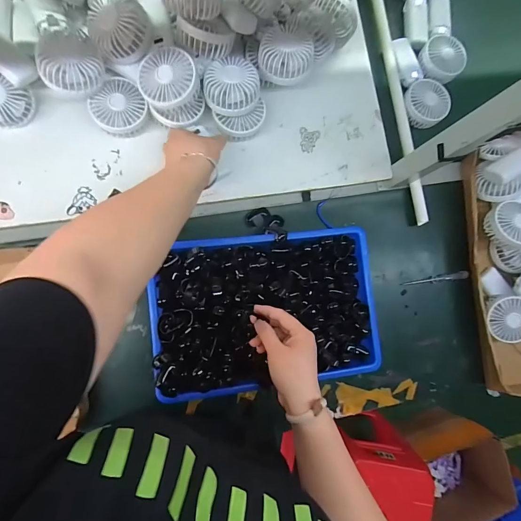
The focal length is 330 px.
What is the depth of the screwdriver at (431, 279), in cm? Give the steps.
Opposite edges: (401, 284), (469, 274)
Physical size across the view ≈ 13.5 cm
Size in the image = sqrt((469 - 401)^2 + (284 - 274)^2) = 69 px
Depth = focal length * physical size / size in the image = 330 * 13.5 / 69 = 64.6 cm
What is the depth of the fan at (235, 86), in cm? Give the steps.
Opposite edges: (232, 55), (232, 117)
Physical size across the view ≈ 9.5 cm
Size in the image = 117 - 55 = 62 px
Depth = focal length * physical size / size in the image = 330 * 9.5 / 62 = 50.6 cm
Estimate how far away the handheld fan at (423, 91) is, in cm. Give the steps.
Opposite edges: (404, 37), (424, 129)
Physical size across the view ≈ 18.3 cm
Size in the image = sqrt((424 - 404)^2 + (129 - 37)^2) = 94 px
Depth = focal length * physical size / size in the image = 330 * 18.3 / 94 = 64.2 cm
